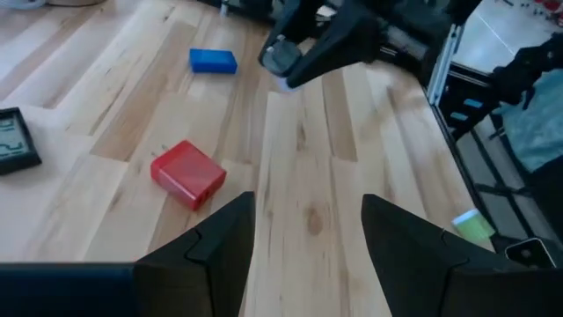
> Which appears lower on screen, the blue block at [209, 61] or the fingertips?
The fingertips
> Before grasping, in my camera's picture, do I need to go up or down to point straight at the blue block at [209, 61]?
Up
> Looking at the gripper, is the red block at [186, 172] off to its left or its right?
Left
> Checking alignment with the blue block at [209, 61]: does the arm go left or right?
Left
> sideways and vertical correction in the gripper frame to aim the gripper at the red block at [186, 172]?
10.2 centimeters to the left, then 4.7 centimeters down
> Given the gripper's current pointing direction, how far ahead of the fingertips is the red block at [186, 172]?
About 15.2 centimeters
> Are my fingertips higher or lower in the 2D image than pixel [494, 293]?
Higher
